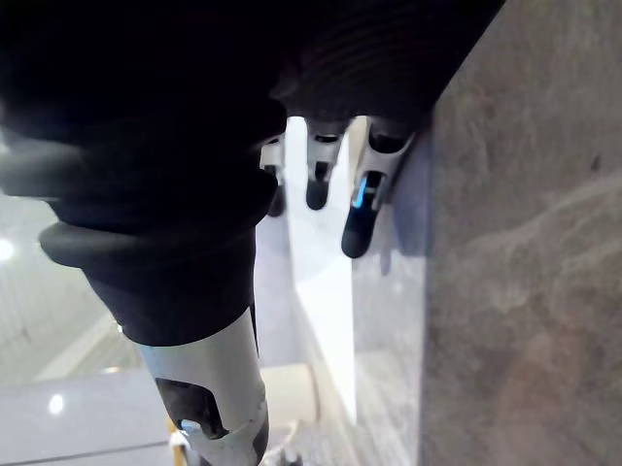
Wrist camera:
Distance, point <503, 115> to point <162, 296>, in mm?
approx. 119 mm
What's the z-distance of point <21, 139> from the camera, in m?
approx. 0.044 m
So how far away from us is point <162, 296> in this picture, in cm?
approx. 6.0 cm
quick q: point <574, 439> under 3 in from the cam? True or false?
false
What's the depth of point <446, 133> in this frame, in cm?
approx. 10.3 cm
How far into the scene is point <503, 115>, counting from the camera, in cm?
approx. 10.1 cm
